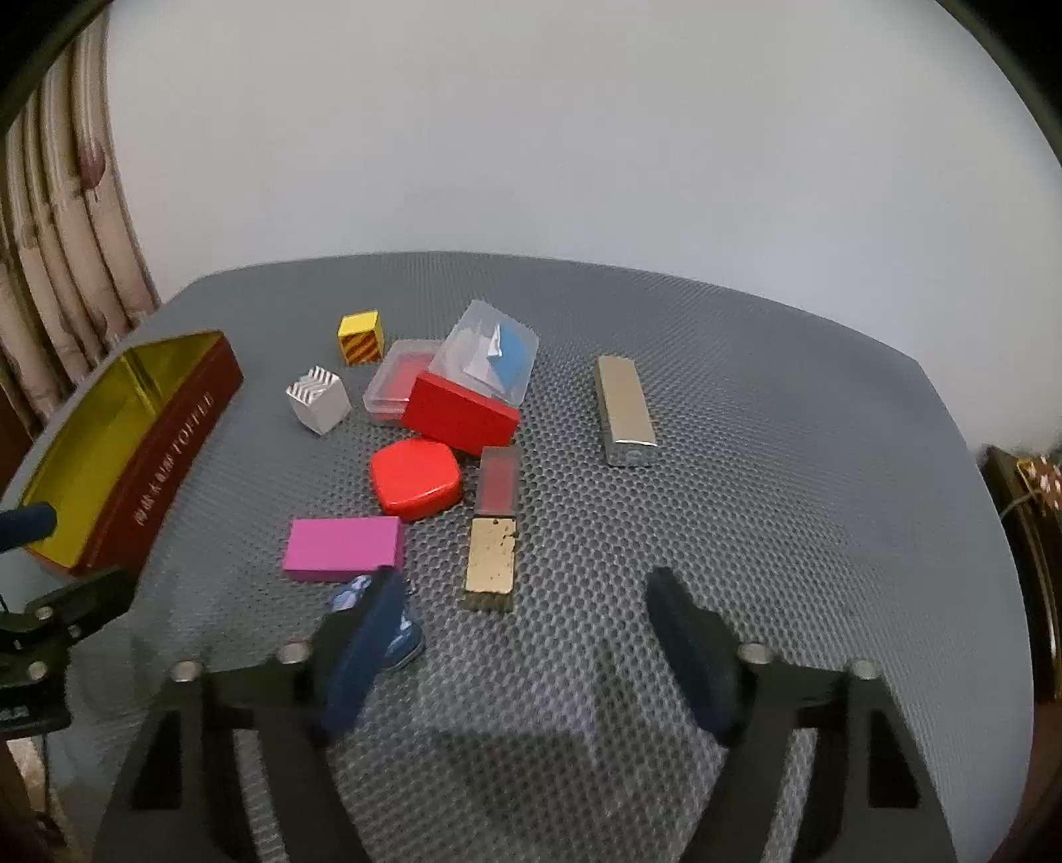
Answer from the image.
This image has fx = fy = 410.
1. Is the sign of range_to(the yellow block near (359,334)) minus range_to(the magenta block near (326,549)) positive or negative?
Positive.
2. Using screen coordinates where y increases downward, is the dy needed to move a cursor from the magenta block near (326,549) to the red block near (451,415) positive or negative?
Negative.
